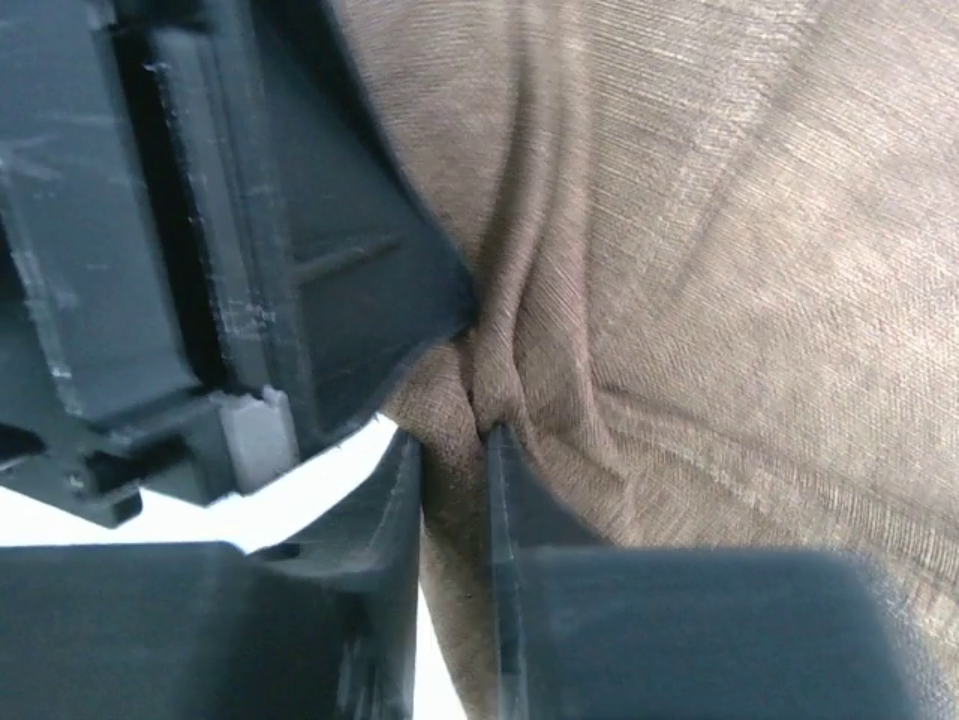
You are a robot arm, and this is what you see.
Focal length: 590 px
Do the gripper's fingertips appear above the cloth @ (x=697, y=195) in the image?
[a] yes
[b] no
b

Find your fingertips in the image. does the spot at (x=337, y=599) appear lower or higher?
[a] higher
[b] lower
b

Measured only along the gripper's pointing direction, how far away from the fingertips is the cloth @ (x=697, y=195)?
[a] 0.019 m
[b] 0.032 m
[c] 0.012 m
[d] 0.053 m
b

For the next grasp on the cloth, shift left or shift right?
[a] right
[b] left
a

